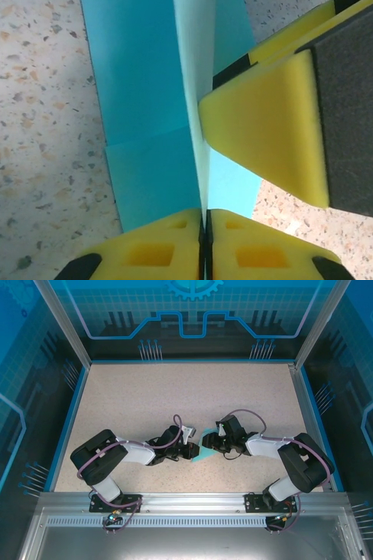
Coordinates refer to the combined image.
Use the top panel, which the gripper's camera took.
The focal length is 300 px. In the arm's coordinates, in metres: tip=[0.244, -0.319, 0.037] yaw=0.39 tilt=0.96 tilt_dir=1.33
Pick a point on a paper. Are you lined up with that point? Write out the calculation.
Paper: at (196, 60)
Where the gripper would land if it went straight down: (162, 217)
Offset right in the image: about -0.011 m, after correcting for the viewing angle (in raw pixels, the point is right of the landing spot)
Offset up in the image: about 0.049 m
Image right, in the arm's axes = (cos(yaw), sin(yaw)) = (cos(0.39), sin(0.39)) = (0.925, 0.380)
Image up, in the arm's axes = (-sin(yaw), cos(yaw)) = (-0.380, 0.925)
Move = offset right * image right + offset up * image up = -0.011 * (0.925, 0.380) + 0.049 * (-0.380, 0.925) = (-0.029, 0.041) m
Target = tip + move = (0.244, -0.319) + (-0.029, 0.041) = (0.215, -0.278) m
Distance to move = sqrt((-0.029)^2 + 0.041^2) = 0.050 m
Lined up (within 0.02 m)? 0.050 >= 0.02, so no
